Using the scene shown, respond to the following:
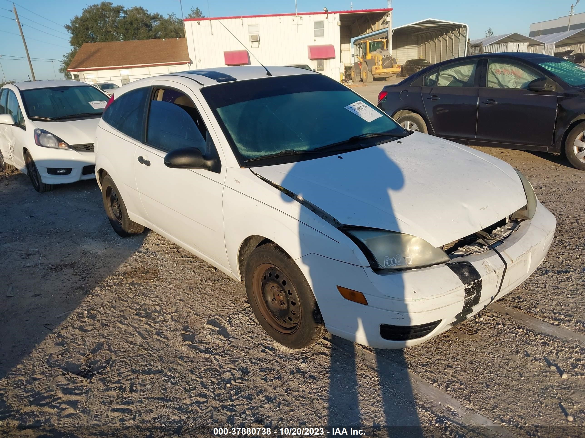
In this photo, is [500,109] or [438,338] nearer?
[438,338]

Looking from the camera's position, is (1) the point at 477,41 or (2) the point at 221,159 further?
(1) the point at 477,41

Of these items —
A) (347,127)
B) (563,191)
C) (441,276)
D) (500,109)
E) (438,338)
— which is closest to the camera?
(441,276)

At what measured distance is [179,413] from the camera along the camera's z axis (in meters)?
2.47

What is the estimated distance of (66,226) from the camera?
5.64 metres

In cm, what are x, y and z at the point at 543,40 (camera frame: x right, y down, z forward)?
(2542, -1814, 4484)

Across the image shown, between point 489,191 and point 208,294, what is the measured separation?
7.62 feet

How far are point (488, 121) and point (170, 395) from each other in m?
6.10

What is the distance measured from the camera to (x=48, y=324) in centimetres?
350

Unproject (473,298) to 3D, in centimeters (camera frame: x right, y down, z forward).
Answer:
(100, 44, 245)

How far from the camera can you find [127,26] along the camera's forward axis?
55.2 m

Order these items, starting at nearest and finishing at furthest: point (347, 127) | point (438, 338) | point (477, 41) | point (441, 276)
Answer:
point (441, 276)
point (438, 338)
point (347, 127)
point (477, 41)

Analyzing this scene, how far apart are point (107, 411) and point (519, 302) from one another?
2880 millimetres

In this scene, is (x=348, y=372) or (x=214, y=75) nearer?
(x=348, y=372)

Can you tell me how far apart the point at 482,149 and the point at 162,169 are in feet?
20.5

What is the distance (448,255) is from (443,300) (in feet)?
1.04

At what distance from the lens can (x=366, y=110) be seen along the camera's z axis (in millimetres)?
3871

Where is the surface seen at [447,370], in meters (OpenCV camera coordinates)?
(0.93, 0.91, 2.65)

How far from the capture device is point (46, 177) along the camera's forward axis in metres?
6.98

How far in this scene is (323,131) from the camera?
3424 millimetres

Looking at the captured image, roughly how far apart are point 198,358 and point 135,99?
106 inches

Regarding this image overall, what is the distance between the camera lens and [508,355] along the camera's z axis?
2.73 meters

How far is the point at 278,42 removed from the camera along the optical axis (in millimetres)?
31656
